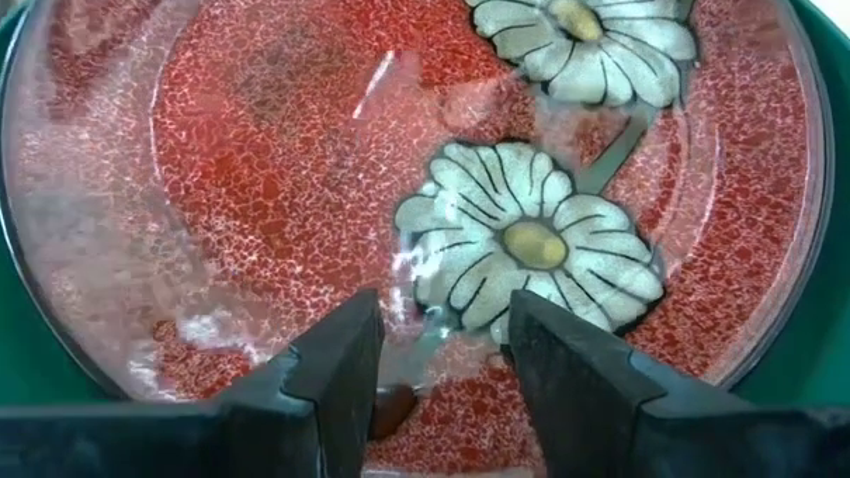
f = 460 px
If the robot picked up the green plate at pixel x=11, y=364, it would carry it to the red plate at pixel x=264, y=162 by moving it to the right in the frame.
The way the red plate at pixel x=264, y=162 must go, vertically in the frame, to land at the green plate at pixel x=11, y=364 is down.
